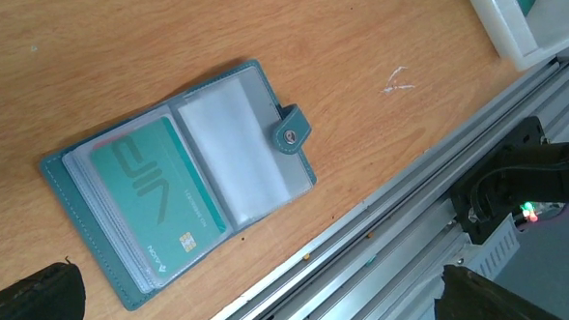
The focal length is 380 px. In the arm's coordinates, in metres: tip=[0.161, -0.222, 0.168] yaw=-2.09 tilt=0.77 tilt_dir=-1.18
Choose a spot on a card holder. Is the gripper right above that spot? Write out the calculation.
Card holder: pixel (154, 190)
Going straight down, the gripper lands at: (132, 236)
Offset right in the picture: about 0.012 m
Offset up in the picture: about 0.026 m
Picture right, in the arm's axes = (cos(yaw), sin(yaw)) = (cos(-2.09), sin(-2.09)) = (-0.496, -0.868)
Picture up, in the arm's axes = (-sin(yaw), cos(yaw)) = (0.868, -0.496)
Move = offset right * picture right + offset up * picture up = 0.012 * (-0.496, -0.868) + 0.026 * (0.868, -0.496) = (0.017, -0.023) m
Goal = tip + move = (0.161, -0.222) + (0.017, -0.023) = (0.178, -0.245) m
Length of the move = sqrt(0.017^2 + (-0.023)^2) = 0.029 m
Lined up (within 0.02 m)? 0.029 >= 0.02, so no
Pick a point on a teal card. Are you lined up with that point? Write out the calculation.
Teal card: pixel (147, 171)
Going straight down, the gripper lands at: (132, 236)
Offset right in the picture: about 0.007 m
Offset up in the picture: about 0.038 m
Picture right, in the arm's axes = (cos(yaw), sin(yaw)) = (cos(-2.09), sin(-2.09)) = (-0.496, -0.868)
Picture up, in the arm's axes = (-sin(yaw), cos(yaw)) = (0.868, -0.496)
Move = offset right * picture right + offset up * picture up = 0.007 * (-0.496, -0.868) + 0.038 * (0.868, -0.496) = (0.030, -0.025) m
Goal = tip + move = (0.161, -0.222) + (0.030, -0.025) = (0.191, -0.247) m
Length of the move = sqrt(0.030^2 + (-0.025)^2) = 0.039 m
Lined up (within 0.02 m)? 0.039 >= 0.02, so no
